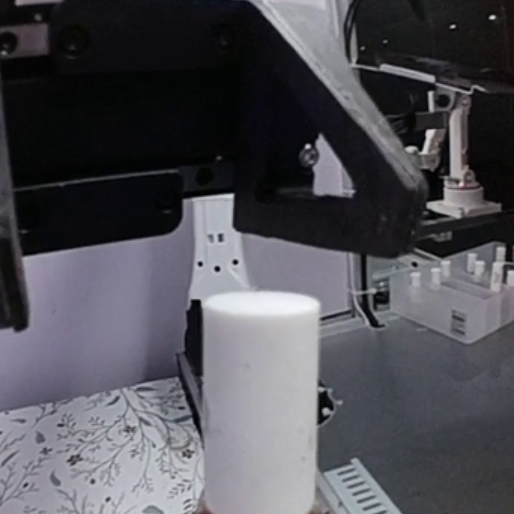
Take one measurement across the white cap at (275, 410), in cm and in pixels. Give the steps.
True size ≈ 1.4 cm
Endpoints: (205, 410), (316, 410)
Size in the image = 316 - 205 = 111 px
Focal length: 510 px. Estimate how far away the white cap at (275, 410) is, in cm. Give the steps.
Distance = focal length * true size / size in the image = 510 * 1.4 / 111 = 6.4 cm
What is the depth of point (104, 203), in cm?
13.5
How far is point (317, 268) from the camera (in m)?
0.773
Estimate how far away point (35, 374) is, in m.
0.680
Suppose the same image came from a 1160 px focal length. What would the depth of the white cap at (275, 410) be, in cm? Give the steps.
Distance = focal length * true size / size in the image = 1160 * 1.4 / 111 = 14.6 cm
